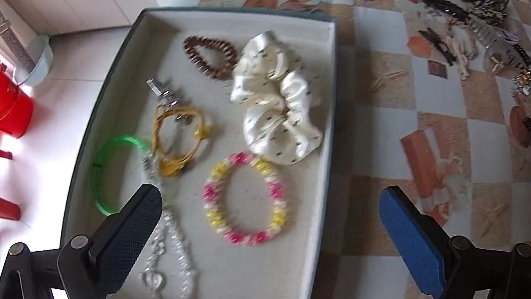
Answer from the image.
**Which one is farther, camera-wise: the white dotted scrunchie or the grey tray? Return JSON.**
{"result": "white dotted scrunchie"}

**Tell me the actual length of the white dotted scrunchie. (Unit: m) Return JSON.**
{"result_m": 0.101}

